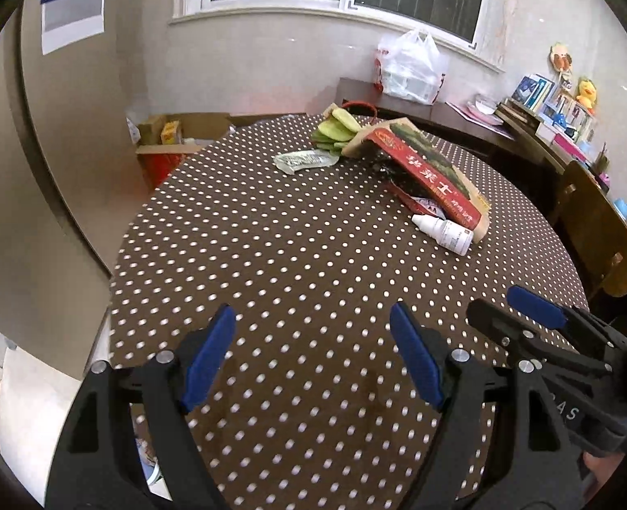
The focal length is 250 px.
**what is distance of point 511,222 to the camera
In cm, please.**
about 25.2 centimeters

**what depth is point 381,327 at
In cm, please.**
about 15.4 centimeters

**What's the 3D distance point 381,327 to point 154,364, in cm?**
about 13.1 centimeters

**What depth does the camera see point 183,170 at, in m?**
about 0.235 meters

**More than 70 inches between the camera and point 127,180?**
nope

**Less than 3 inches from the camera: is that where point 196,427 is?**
nope

